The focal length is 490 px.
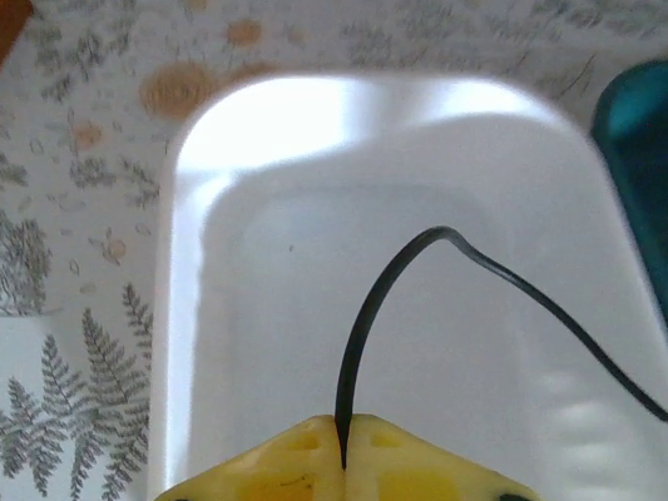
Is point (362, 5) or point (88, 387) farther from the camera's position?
point (362, 5)

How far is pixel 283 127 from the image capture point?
0.206m

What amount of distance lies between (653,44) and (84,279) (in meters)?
0.362

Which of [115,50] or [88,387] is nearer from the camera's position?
[88,387]

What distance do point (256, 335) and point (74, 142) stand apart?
136 millimetres

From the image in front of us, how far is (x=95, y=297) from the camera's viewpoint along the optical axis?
212mm

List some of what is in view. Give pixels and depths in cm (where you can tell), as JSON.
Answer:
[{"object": "black cable", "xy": [364, 327]}, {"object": "white tub", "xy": [183, 278], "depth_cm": 16.5}]

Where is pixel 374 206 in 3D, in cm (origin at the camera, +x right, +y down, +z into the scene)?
(2.0, -2.2, 23.9)

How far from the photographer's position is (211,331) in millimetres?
196

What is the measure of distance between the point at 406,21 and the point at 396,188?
0.125m

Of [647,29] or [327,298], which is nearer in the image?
[327,298]

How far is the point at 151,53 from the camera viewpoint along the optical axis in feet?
0.889

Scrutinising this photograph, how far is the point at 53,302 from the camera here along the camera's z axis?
0.689 feet

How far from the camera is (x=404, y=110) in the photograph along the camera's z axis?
0.207 m

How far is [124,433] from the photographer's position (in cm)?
19.1

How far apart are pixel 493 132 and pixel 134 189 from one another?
168 millimetres

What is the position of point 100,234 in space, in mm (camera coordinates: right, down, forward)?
(-107, -7, 225)

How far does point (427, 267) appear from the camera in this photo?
8.99 inches
